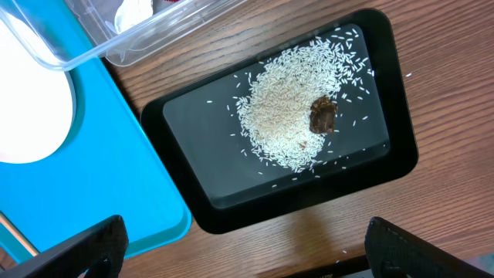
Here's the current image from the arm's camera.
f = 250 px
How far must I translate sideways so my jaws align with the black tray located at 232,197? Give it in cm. Left: 1.8 centimeters.
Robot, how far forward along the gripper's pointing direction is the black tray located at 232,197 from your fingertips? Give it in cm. Approx. 21.2 centimeters.
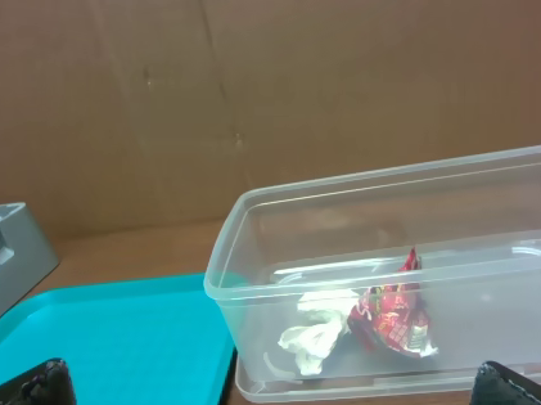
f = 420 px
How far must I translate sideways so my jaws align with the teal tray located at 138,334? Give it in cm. Left: 13.8 centimeters.
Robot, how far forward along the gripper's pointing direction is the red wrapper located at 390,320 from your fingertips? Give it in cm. Approx. 15.9 centimeters.
